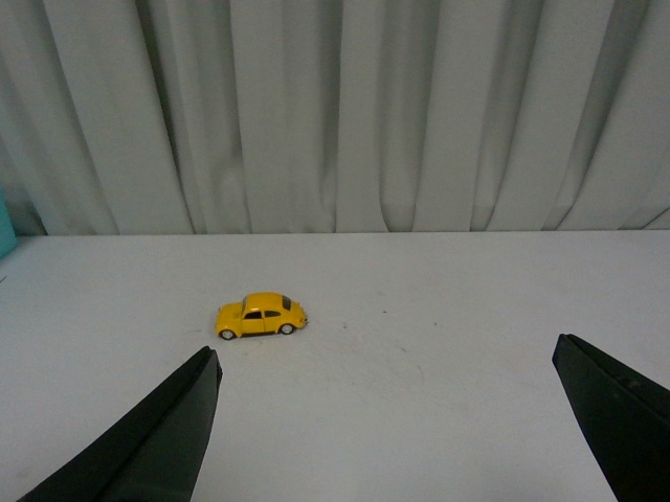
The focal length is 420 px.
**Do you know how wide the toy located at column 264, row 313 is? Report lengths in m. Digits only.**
0.044

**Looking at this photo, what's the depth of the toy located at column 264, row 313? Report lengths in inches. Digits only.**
17.5

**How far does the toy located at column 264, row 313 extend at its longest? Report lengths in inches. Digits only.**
3.7

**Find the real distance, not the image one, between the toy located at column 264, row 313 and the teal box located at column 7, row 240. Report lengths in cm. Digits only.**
48.6

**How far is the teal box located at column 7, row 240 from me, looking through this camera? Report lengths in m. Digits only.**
0.644

